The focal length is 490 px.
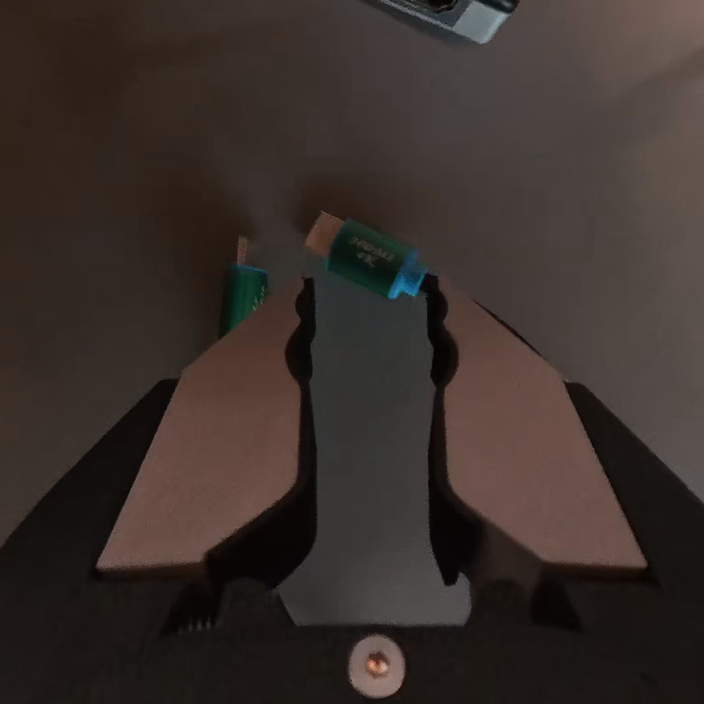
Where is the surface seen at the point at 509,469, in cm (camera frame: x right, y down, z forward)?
(2.5, 1.8, 7.7)

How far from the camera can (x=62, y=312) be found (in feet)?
0.58

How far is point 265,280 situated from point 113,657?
0.12m

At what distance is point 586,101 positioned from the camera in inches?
6.63

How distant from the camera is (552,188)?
173 mm

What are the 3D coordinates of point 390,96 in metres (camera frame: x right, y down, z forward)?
(0.014, -0.090, 0.167)

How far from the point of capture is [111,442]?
0.273ft

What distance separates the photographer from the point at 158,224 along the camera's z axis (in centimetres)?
17.3

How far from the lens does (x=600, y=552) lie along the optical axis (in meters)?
0.07

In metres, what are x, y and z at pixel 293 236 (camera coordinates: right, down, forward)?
(-0.021, -0.042, 0.174)

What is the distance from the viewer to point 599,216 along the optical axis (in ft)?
0.57

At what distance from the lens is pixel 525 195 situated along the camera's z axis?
0.17 meters

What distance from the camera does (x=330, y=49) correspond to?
0.17 metres
